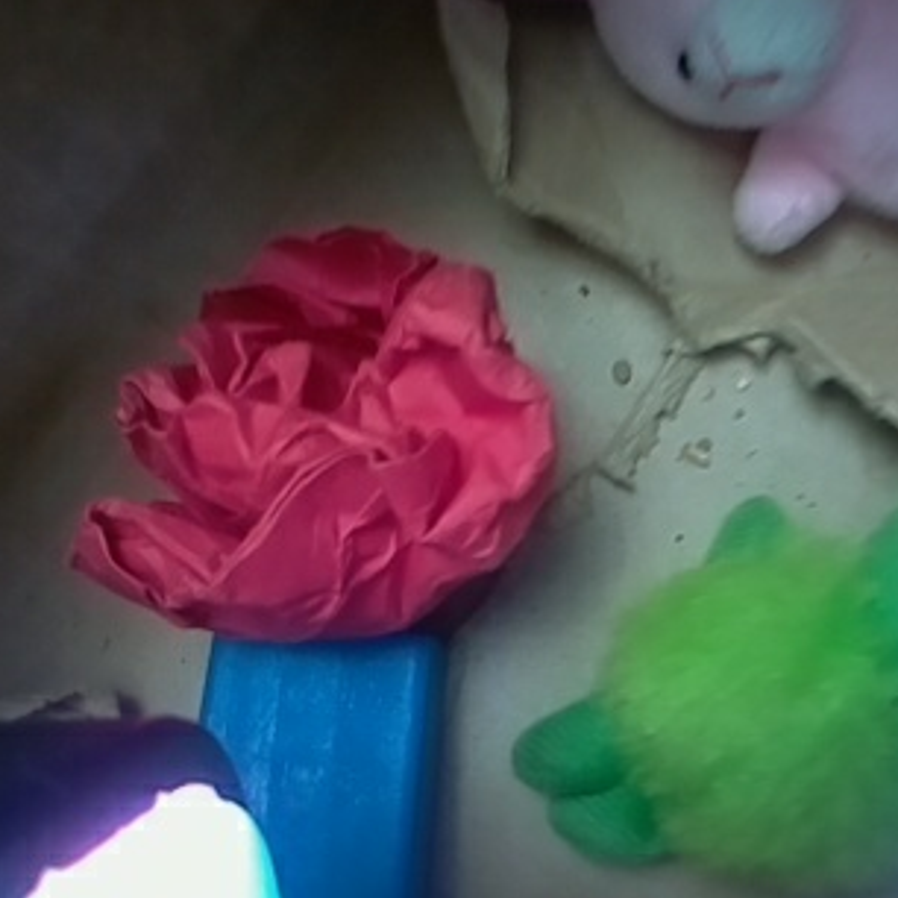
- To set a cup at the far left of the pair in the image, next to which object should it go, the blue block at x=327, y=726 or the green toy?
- The blue block
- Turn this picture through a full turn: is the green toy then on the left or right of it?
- Right
